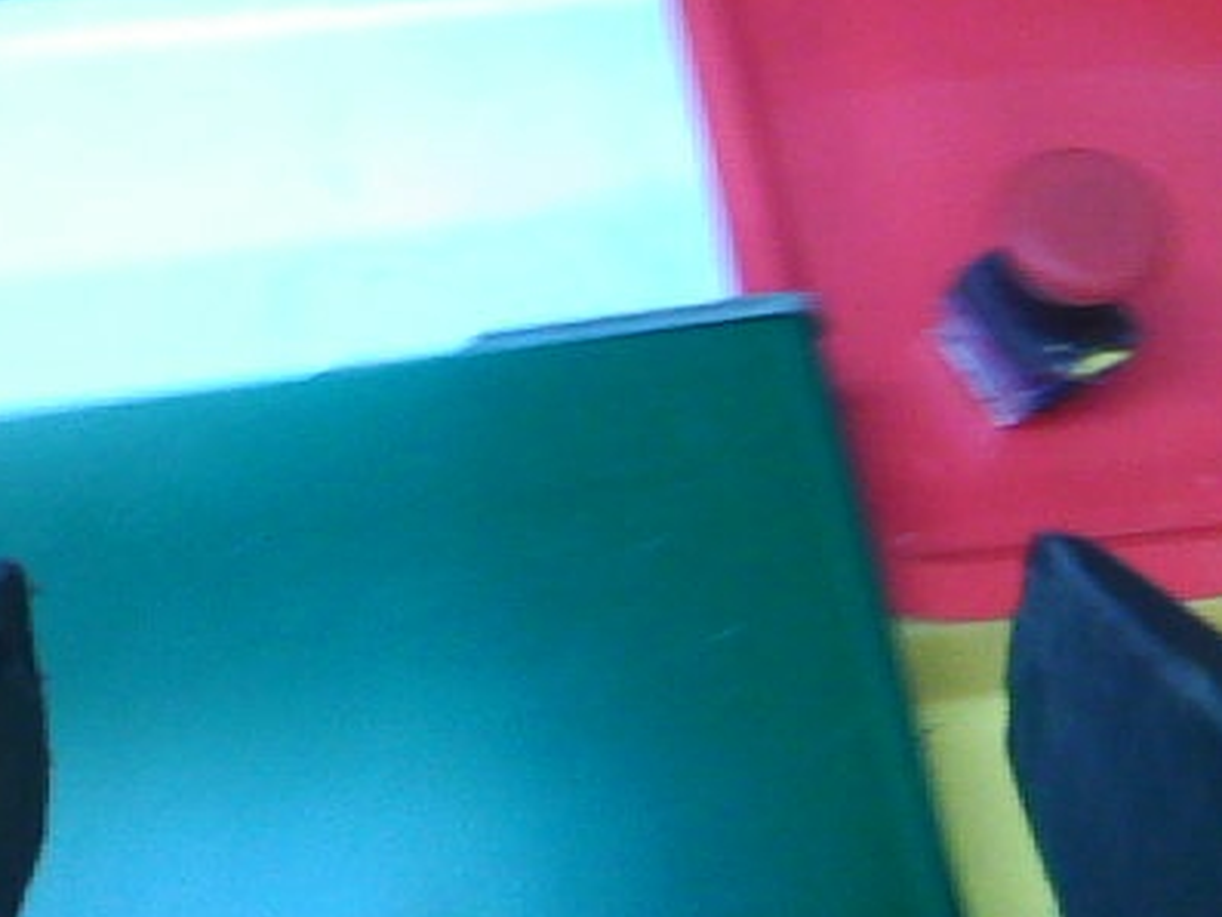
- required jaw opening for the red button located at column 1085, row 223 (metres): 0.036
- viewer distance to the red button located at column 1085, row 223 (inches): 13.1
